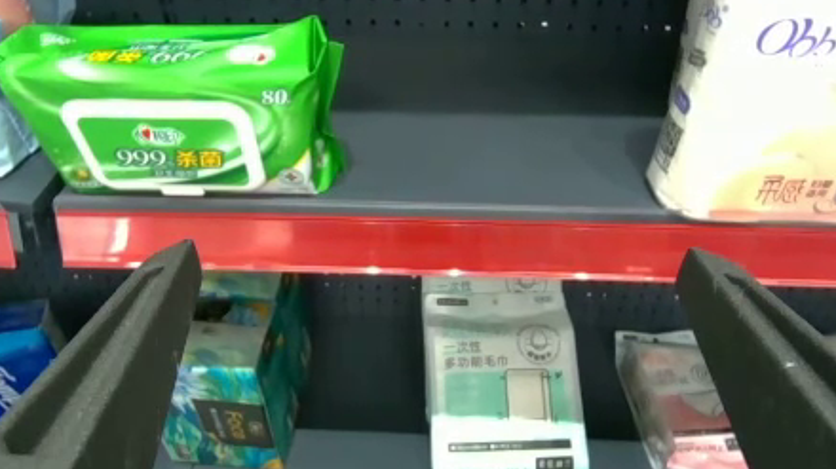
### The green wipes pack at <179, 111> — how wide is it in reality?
My estimate is 4.0 inches.

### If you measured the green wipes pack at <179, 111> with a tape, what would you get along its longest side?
About 7.1 inches.

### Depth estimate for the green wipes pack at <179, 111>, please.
14.4 inches, roughly.

